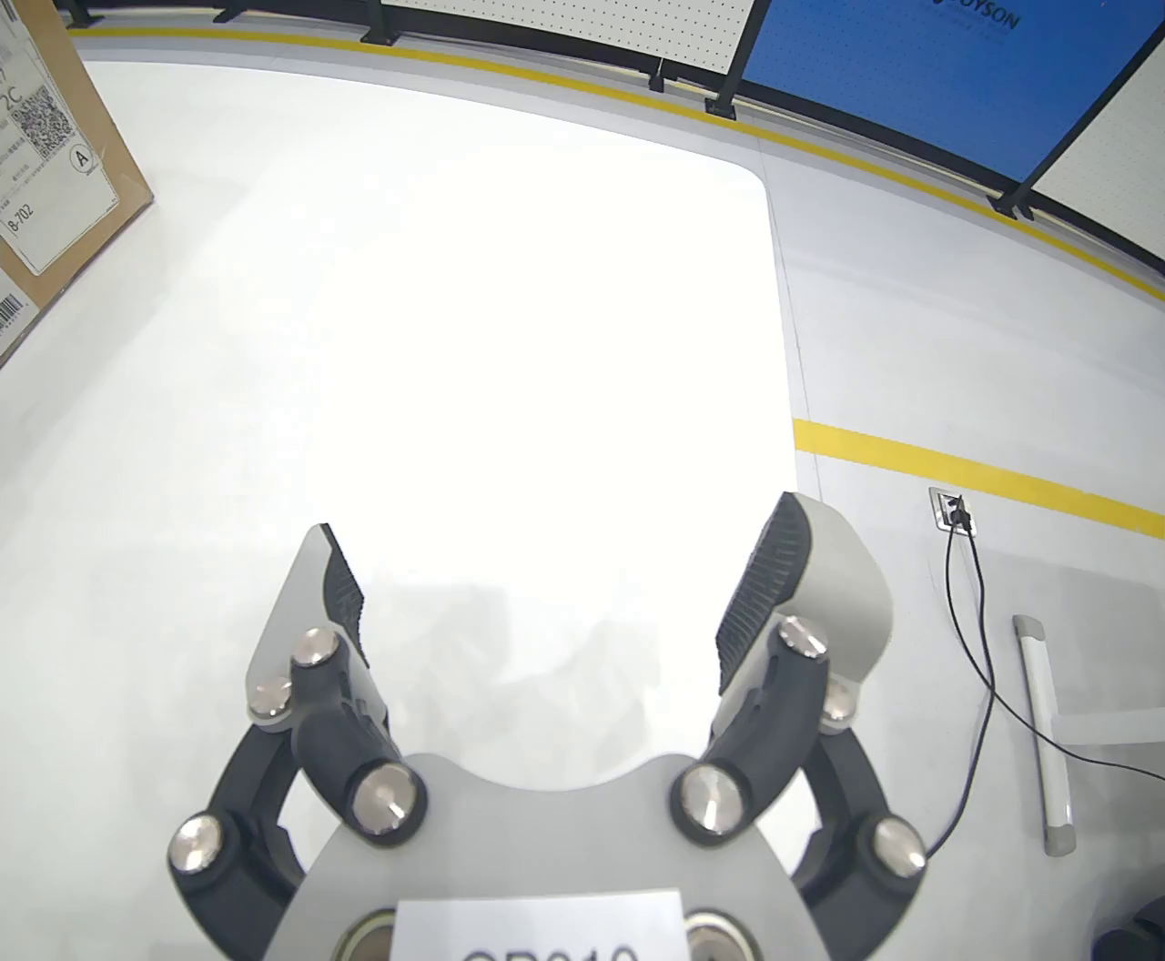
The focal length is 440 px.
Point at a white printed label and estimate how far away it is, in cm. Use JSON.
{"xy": [641, 925], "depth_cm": 4.7}
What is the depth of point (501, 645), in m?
0.189
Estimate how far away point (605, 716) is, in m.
0.182
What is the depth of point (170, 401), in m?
0.217
